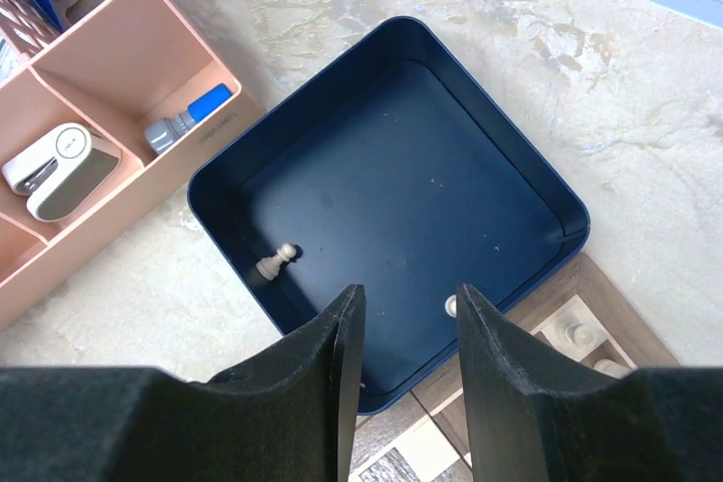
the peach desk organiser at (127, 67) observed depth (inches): 11
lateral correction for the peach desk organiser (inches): left 7
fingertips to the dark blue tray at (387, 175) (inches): 7
